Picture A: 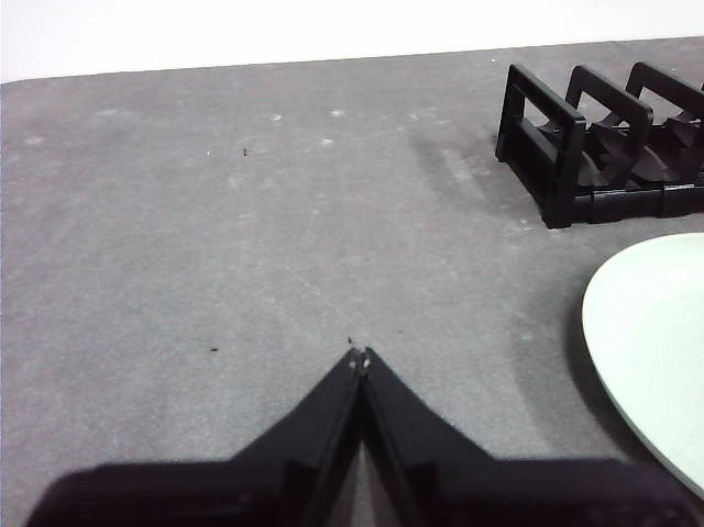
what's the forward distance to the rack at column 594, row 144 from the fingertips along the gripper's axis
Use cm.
27.4 centimetres
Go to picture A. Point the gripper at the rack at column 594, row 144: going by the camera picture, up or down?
up
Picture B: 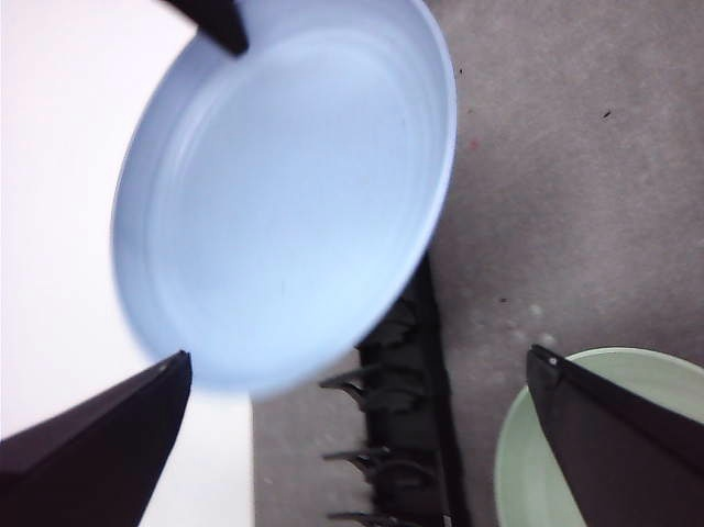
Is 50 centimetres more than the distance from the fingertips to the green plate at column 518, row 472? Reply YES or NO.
YES
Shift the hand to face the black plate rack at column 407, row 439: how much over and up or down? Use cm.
right: 4.4 centimetres; down: 24.9 centimetres
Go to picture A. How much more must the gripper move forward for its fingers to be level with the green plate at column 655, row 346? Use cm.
10.5 centimetres
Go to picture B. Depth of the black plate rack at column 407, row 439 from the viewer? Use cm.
47.3 centimetres
